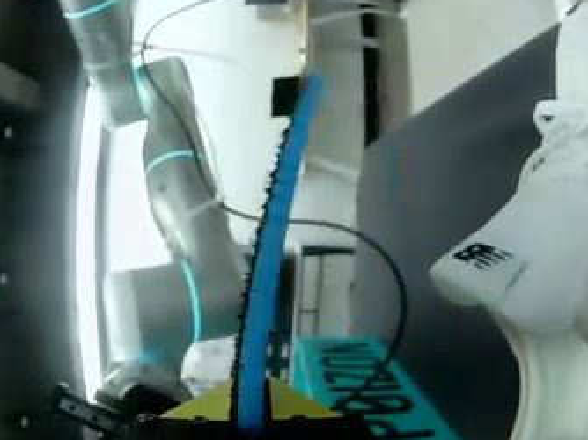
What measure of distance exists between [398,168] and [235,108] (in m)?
2.715

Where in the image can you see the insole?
(270, 233)

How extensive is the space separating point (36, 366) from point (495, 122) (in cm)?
385.7

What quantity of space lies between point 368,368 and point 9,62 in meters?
3.541

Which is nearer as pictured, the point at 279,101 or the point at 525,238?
the point at 525,238

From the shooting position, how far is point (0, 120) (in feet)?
7.673

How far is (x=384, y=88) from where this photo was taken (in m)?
2.995

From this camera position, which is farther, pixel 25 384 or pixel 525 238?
pixel 25 384

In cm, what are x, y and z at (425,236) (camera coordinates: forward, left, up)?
(50.6, -18.7, -2.2)

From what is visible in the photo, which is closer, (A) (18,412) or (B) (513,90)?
(B) (513,90)

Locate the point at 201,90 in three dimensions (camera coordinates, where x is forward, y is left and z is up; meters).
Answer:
(3.090, 0.795, 1.158)

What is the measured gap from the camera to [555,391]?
141mm

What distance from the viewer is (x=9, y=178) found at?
2.566 metres

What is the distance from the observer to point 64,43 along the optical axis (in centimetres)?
267.2

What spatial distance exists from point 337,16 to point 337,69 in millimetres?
557

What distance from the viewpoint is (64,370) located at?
2800mm

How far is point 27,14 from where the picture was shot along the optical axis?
2.428 meters

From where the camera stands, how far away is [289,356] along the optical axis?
2.834 meters
